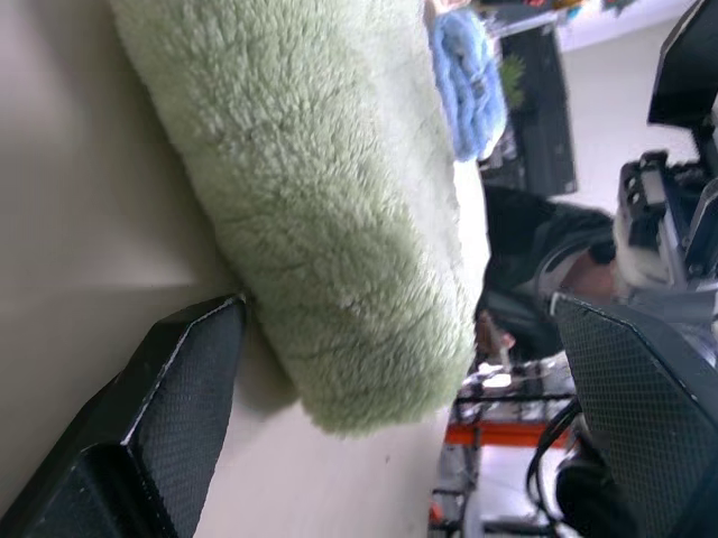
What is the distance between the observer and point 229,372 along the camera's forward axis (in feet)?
0.28

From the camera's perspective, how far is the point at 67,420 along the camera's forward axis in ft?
0.23

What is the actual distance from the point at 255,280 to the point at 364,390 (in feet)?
0.11

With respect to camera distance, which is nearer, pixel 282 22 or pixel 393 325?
pixel 282 22

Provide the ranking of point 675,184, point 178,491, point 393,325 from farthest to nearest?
1. point 675,184
2. point 393,325
3. point 178,491

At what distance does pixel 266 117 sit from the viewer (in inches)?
3.04

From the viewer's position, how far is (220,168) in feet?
0.27

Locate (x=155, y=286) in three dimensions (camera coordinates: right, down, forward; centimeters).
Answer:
(-4.0, 0.3, 8.5)

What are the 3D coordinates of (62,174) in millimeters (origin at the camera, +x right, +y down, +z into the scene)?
(-49, -16, 71)

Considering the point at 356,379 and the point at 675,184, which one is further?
the point at 675,184

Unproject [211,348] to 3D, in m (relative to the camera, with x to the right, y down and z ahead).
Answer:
(-0.026, 0.014, 0.078)

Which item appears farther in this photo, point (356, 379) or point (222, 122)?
point (356, 379)

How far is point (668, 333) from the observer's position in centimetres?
7.2

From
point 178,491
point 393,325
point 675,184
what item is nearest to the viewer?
point 178,491

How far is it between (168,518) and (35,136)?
62 millimetres

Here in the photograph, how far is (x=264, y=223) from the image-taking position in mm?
85

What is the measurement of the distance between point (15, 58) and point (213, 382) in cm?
6.0

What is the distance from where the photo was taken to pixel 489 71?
0.45 meters

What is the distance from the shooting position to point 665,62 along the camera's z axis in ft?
0.62

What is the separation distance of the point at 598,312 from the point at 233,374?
0.233 feet

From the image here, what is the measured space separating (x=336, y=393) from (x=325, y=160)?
0.05 meters

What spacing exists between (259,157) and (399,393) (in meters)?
0.06

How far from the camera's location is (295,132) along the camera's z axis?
0.261 ft
